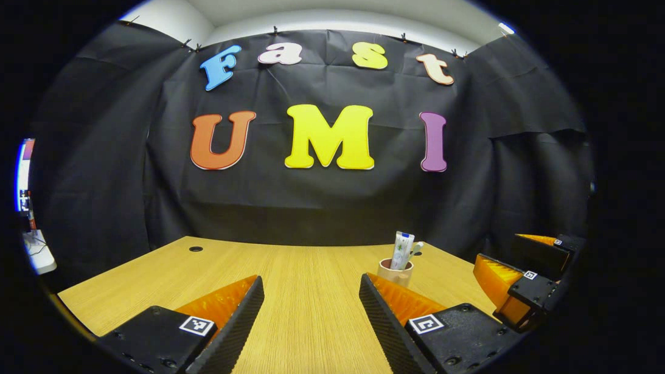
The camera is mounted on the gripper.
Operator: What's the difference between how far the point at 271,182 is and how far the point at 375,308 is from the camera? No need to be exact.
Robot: 18 in
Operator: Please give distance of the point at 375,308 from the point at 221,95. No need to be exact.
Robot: 29 in
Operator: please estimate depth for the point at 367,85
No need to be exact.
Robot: 23 in
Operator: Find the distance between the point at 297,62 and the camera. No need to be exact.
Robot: 22 in
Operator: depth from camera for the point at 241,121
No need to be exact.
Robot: 21 in
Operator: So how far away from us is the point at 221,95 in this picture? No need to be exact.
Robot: 21 in
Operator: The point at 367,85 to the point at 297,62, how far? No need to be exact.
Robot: 10 in
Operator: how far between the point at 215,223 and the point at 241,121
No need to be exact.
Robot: 15 in
